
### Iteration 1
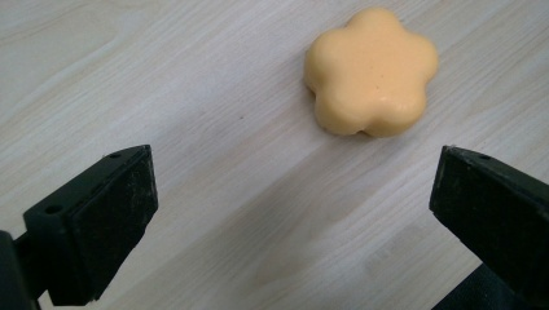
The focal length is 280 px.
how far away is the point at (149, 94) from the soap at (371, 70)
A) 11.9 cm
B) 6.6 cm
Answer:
A)
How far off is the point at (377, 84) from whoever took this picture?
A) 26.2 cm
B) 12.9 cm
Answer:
B)
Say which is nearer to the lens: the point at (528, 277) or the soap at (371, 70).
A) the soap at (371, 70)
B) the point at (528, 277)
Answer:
B)
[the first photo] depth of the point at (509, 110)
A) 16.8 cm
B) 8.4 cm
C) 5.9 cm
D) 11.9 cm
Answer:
A)

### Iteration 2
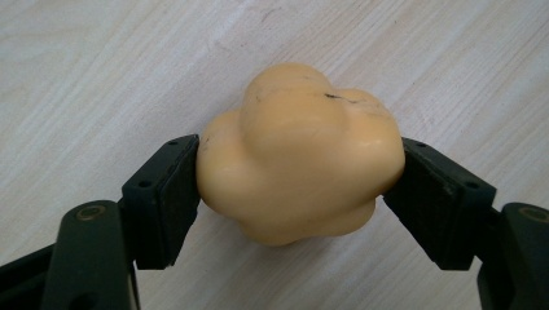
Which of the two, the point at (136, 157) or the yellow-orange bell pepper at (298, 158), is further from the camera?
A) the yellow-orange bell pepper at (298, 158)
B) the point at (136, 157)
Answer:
B)
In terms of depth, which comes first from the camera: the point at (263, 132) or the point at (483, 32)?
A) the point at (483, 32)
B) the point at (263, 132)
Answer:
B)
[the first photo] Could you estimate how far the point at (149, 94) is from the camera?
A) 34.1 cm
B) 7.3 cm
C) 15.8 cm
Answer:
C)

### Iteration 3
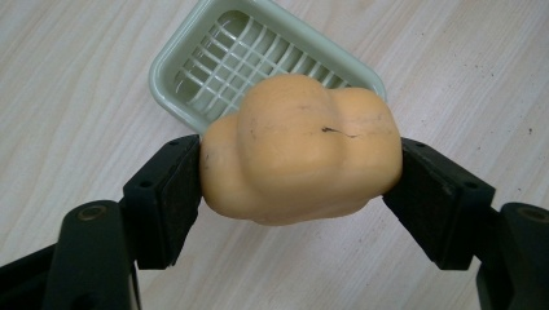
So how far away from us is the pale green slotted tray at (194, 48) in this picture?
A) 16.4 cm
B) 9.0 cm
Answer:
A)
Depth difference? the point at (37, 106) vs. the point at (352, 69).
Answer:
2.5 cm
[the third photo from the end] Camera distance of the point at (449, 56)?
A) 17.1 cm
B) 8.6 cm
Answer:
A)
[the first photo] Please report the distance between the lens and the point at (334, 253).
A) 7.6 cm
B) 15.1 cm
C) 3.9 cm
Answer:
B)
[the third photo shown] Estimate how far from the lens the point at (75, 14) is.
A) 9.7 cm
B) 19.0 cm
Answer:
B)
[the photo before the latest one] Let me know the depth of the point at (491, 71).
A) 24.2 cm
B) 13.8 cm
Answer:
B)
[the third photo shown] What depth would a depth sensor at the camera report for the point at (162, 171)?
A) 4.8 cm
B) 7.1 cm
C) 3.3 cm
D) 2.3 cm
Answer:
B)
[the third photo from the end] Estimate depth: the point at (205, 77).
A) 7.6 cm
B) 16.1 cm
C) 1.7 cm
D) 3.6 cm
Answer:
B)
